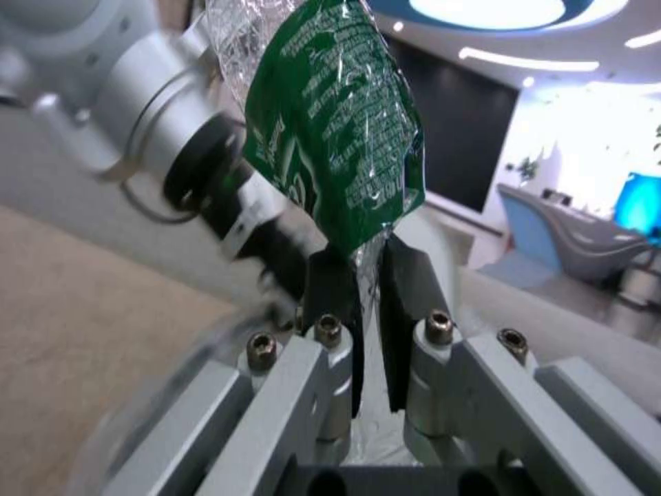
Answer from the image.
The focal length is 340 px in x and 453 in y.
Seen from the camera, the surface at (x=272, y=204) lies at a depth of 9.0 inches.
The surface at (x=144, y=147) appears at a camera distance of 8.4 inches.
The surface at (x=164, y=69) has a depth from the camera of 8.4 inches.
The estimated depth of the surface at (x=320, y=194) from the camera is 4.5 inches.
From the lens, the surface at (x=275, y=266) is about 8.9 inches away.
From the viewpoint of this photo, the surface at (x=230, y=179) is 8.6 inches away.
The range from the camera to the surface at (x=140, y=41) is 8.4 inches.
